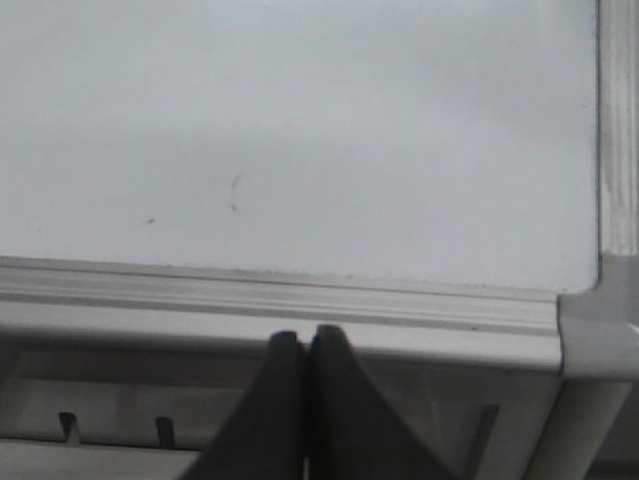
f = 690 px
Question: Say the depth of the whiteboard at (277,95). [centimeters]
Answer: 19.2

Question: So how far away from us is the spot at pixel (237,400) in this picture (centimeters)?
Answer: 27.1

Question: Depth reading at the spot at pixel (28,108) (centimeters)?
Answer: 19.1

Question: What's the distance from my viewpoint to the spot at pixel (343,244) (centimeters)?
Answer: 18.6

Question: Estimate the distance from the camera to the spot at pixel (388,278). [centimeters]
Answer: 18.4

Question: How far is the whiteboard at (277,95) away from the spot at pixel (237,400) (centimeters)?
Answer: 13.1

